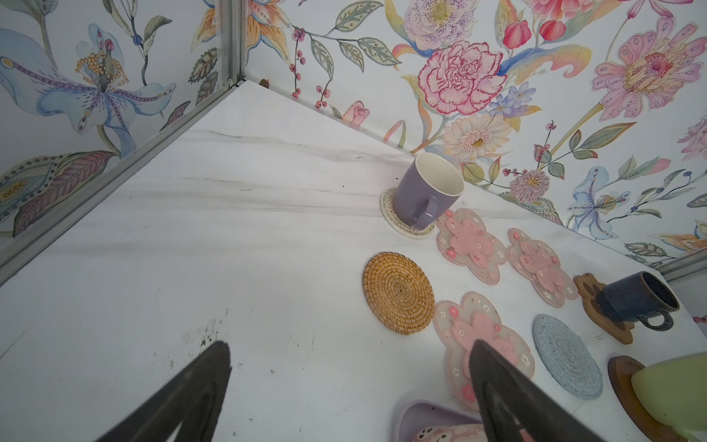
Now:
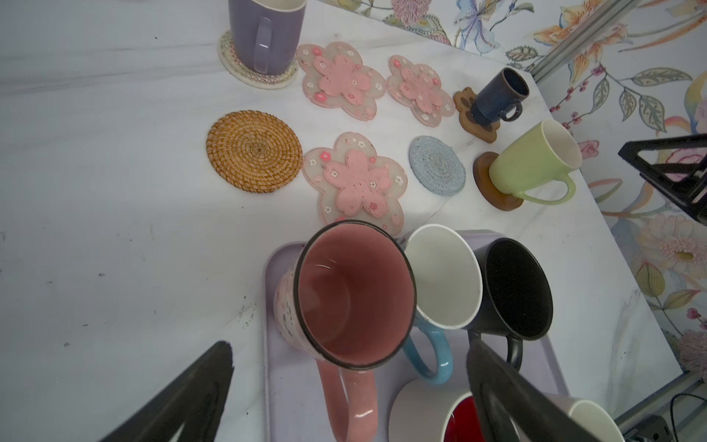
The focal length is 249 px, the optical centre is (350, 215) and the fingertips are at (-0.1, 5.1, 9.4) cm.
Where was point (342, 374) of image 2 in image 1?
out of view
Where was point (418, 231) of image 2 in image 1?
out of view
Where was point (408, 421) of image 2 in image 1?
out of view
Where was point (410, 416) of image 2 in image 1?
out of view
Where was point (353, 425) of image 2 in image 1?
out of view
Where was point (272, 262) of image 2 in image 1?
[404, 417]
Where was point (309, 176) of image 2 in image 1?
[439, 328]
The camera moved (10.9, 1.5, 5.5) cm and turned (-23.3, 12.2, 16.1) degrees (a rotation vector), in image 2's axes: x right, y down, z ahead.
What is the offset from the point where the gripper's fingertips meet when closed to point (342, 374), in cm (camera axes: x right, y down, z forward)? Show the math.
In image 1: out of view, so can't triangulate
Estimated depth ~ 15.5 cm
Right of the camera ~ -0.5 cm
Down from the camera ~ 9.3 cm
Offset = (right, down, depth) - fingertips = (-0.5, 9.3, 15.5) - (-0.1, 5.1, 9.4) = (-0.4, 4.2, 6.1) cm
Between the fingers? no
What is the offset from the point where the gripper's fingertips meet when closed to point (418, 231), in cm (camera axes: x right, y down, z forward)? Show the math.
In image 1: out of view, so can't triangulate
Estimated depth ~ 21.1 cm
Right of the camera = (x - centre x) * depth / focal length = (418 - 350) * 21.1 / 249 = 5.8 cm
Down from the camera = (y - centre y) * depth / focal length = (231 - 215) * 21.1 / 249 = 1.4 cm
Offset = (right, down, depth) - fingertips = (5.8, 1.4, 21.1) - (-0.1, 5.1, 9.4) = (5.9, -3.7, 11.7) cm
Between the fingers? no
